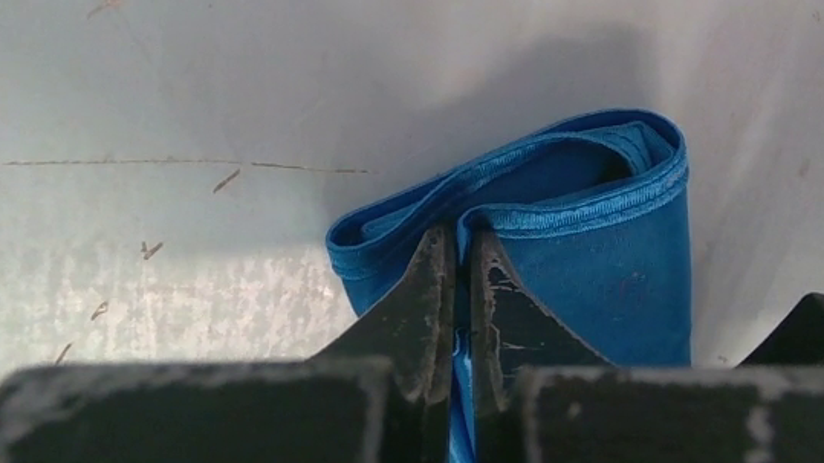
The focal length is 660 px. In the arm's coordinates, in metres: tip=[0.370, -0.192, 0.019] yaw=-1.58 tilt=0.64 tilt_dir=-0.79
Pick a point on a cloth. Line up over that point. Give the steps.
Cloth: pixel (578, 191)
Spot straight below the gripper: (450, 227)
Offset right in the image ≈ 0.025 m
Offset up in the image ≈ 0.010 m
Image right, in the arm's axes = (cos(yaw), sin(yaw)) = (cos(-1.58), sin(-1.58)) = (-0.009, -1.000)
Image up, in the arm's axes = (-sin(yaw), cos(yaw)) = (1.000, -0.009)
Move = offset right × image right + offset up × image up = 0.025 × (-0.009, -1.000) + 0.010 × (1.000, -0.009) = (0.010, -0.025) m
Goal = tip + move = (0.370, -0.192) + (0.010, -0.025) = (0.380, -0.217) m
Length of the move = √(0.010² + (-0.025)²) = 0.027 m
Lined up to begin with (within 0.02 m)? 0.027 ≥ 0.02, so no
